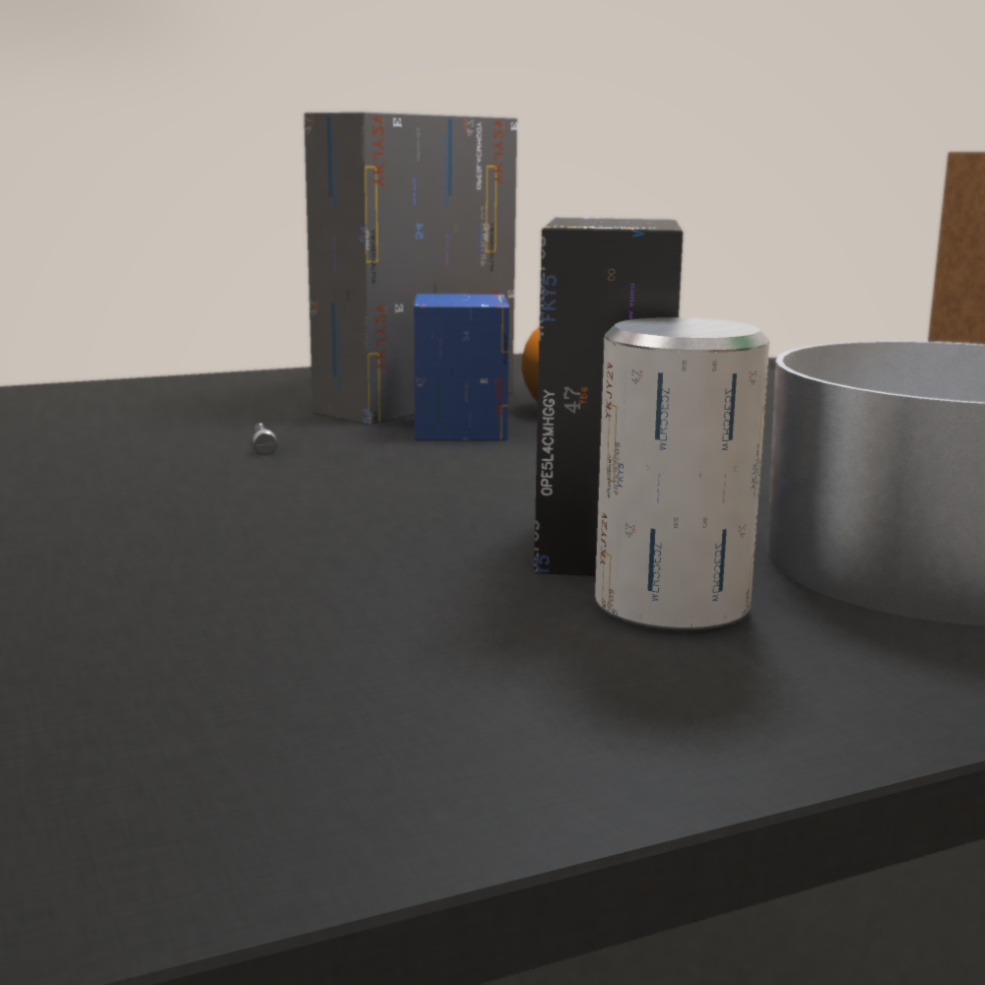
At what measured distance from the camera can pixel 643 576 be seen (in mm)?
499

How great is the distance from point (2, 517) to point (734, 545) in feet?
1.274

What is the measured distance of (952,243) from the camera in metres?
3.508

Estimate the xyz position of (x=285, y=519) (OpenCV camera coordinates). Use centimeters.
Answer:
(-11.0, 1.4, 65.4)

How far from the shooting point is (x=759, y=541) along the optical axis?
2.059ft

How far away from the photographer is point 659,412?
0.479m

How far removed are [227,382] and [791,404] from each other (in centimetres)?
59.1

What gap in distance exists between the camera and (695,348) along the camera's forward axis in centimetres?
47.0

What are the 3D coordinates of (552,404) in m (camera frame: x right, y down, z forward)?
(0.027, -0.039, 0.553)

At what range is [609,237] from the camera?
1.741ft

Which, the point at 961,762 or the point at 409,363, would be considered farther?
the point at 409,363

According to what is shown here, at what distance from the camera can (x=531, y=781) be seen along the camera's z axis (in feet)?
1.269

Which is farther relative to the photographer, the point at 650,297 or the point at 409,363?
the point at 409,363

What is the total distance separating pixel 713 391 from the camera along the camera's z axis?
474mm

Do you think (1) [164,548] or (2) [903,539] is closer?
(2) [903,539]

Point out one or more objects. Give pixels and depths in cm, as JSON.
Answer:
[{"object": "can", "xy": [680, 472], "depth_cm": 48.3}]

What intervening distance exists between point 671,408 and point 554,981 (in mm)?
1285

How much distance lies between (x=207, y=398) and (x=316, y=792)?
0.630 m
